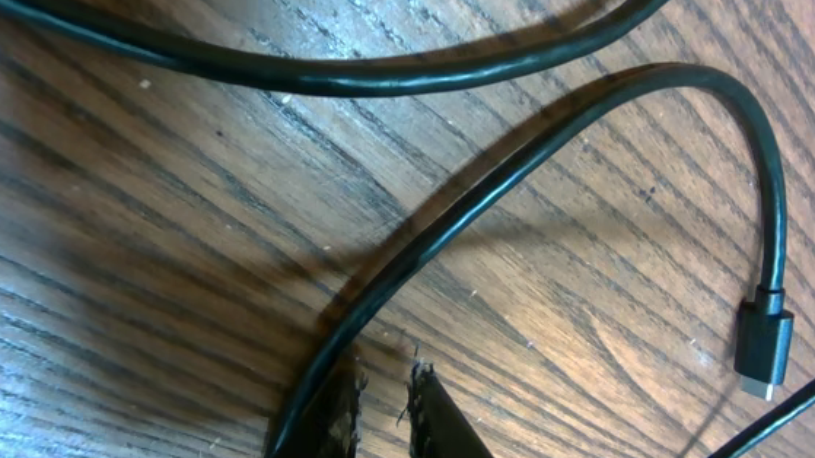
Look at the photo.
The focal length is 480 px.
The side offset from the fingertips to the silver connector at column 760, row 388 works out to 122 mm to the right.
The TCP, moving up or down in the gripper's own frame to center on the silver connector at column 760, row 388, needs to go 42 mm down.
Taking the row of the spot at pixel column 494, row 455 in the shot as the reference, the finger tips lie above it.
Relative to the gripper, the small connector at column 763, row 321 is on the right.
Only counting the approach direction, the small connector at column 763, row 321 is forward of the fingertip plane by 42 mm.
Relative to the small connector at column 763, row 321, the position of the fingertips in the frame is lower.
